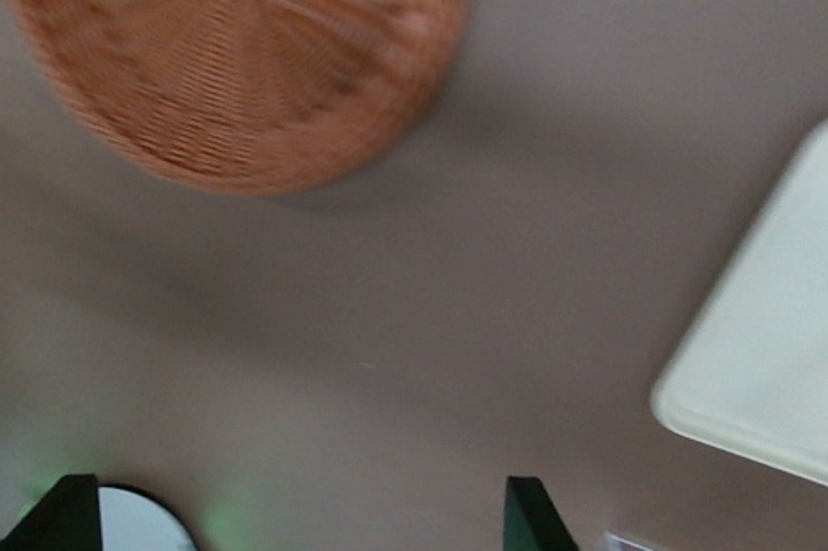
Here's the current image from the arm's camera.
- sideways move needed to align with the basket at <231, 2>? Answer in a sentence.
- Measured left/right from the fingertips, the basket at <231, 2> sits 7.2 cm to the left.
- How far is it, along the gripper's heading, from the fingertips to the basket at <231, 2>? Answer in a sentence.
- The approach depth from the fingertips to the basket at <231, 2> is about 33.1 cm.
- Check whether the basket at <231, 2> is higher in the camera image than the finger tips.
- Yes.
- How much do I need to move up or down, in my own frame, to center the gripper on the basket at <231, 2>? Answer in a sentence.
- The tool-frame vertical offset from the gripper line to the basket at <231, 2> comes out to 17.7 cm up.
